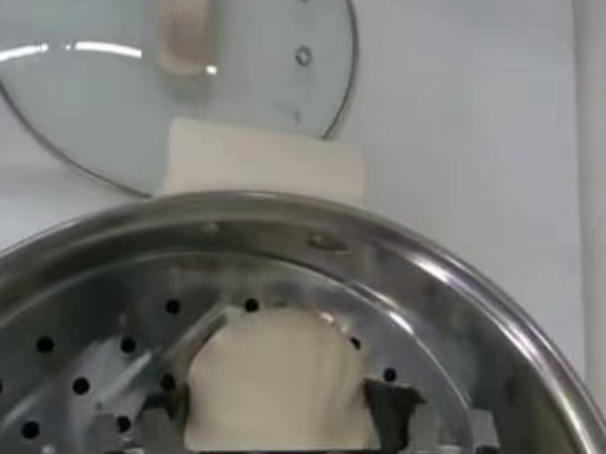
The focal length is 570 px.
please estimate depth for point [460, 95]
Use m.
0.502
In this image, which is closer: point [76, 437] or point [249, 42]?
point [76, 437]
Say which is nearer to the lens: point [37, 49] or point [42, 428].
point [42, 428]
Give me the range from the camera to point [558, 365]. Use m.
0.250
